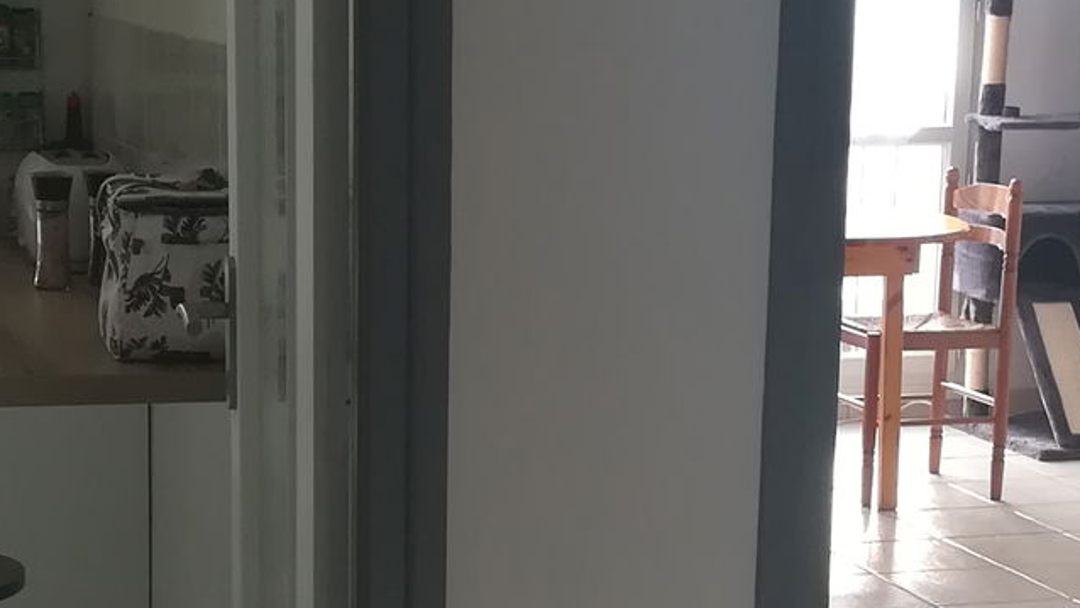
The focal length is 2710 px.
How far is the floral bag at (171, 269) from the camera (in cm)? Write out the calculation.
Edges: (162, 177), (162, 363)
True size ≈ 24.7 cm
Apparent size = 363 − 177 = 186 px
Distance from the camera = focal length × true size / apparent size = 2710 × 24.7 / 186 = 359.9 cm
